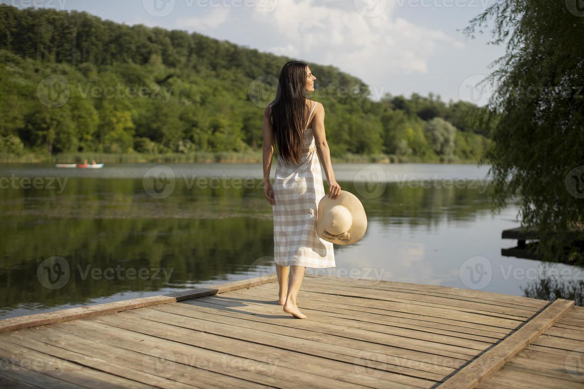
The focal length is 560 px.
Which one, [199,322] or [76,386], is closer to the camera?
[76,386]

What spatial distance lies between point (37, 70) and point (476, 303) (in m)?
79.1

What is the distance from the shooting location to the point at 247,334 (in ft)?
12.2

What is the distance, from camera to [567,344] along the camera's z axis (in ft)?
12.1

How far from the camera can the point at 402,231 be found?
14.3 meters

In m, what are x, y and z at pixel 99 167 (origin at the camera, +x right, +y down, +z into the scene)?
(-17.27, -2.44, 50.69)

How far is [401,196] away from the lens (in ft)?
85.8

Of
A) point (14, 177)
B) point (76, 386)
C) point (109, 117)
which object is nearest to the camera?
point (76, 386)

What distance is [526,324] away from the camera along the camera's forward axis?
13.1 ft

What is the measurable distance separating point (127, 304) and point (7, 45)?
79922 millimetres

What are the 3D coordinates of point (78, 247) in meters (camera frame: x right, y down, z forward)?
(-4.18, 1.04, 11.07)

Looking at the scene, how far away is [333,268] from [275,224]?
543 cm

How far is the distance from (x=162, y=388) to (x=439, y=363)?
153 centimetres

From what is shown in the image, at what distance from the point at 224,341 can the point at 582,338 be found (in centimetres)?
239

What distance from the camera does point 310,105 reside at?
4.25 metres

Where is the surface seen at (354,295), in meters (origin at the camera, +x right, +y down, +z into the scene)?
(0.56, 0.90, 5.06)

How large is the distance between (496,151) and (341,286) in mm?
5105

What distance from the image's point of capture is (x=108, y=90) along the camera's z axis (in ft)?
248

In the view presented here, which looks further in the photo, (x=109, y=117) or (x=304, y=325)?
(x=109, y=117)

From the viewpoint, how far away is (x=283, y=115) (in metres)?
4.22

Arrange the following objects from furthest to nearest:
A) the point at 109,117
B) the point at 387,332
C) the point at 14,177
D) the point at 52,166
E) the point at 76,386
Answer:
the point at 109,117 → the point at 52,166 → the point at 14,177 → the point at 387,332 → the point at 76,386

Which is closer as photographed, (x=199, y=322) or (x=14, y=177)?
(x=199, y=322)

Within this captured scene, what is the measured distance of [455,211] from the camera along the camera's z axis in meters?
19.5
